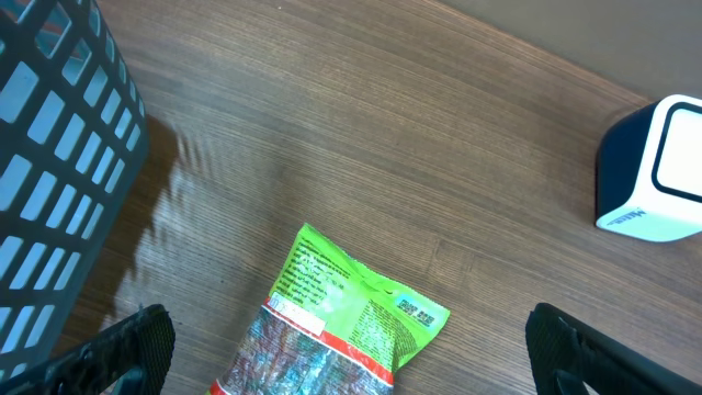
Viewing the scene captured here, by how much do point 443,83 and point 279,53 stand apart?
0.185m

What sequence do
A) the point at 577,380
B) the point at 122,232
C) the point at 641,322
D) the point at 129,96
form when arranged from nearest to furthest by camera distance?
1. the point at 577,380
2. the point at 129,96
3. the point at 122,232
4. the point at 641,322

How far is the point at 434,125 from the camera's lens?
38.3cm

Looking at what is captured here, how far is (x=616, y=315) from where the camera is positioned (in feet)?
1.137

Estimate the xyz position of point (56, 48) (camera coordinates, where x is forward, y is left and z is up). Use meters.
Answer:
(0.175, 0.147, 0.075)

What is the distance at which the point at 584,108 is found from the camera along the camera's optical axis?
0.421 meters

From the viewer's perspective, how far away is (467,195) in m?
0.363

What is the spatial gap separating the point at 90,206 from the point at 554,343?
28.0cm

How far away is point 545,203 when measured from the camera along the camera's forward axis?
0.374 metres

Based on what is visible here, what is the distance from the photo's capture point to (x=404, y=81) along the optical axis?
395mm

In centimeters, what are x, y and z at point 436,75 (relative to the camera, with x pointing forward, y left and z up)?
(40.4, -9.6, 14.1)

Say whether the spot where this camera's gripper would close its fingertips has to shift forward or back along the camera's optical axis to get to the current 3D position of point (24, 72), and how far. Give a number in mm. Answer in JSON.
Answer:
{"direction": "forward", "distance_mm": 65}

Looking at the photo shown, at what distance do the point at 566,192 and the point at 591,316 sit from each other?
12.7 cm

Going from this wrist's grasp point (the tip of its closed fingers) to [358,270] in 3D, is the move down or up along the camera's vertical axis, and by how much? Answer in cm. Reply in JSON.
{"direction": "down", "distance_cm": 2.4}

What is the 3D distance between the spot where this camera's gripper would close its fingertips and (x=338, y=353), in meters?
0.190

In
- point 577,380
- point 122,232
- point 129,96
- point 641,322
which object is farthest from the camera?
point 641,322

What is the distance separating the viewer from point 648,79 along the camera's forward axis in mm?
429

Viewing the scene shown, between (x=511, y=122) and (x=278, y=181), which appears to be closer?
(x=278, y=181)

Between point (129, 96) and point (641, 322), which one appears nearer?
point (129, 96)

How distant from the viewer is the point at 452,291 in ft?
1.082

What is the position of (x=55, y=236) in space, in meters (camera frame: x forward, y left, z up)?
(0.214, 0.180, -0.023)

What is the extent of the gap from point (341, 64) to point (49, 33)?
0.874 feet

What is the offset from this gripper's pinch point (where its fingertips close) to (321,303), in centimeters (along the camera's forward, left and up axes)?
(18.0, 2.2, -4.7)

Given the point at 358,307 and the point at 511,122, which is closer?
the point at 358,307

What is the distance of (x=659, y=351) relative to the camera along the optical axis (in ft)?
1.121

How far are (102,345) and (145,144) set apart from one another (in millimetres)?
281

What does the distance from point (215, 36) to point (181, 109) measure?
0.307 feet
